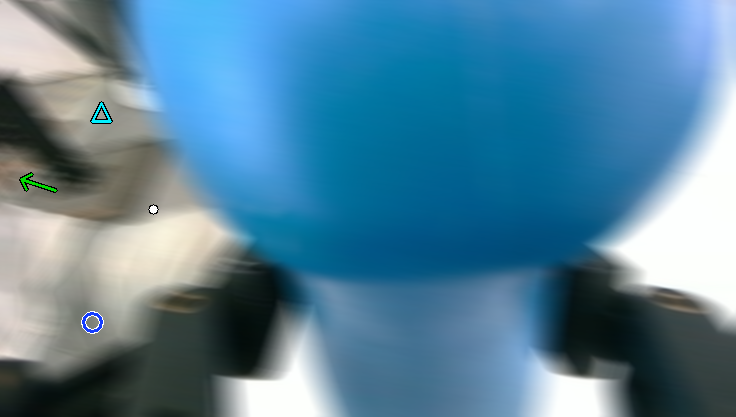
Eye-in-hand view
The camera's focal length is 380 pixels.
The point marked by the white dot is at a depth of 1.3m.
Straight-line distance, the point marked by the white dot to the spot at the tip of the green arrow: 0.7m.
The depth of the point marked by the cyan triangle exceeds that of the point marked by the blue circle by 1.5m.
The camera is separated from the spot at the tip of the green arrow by 1.5m.
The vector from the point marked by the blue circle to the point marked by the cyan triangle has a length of 2.0m.
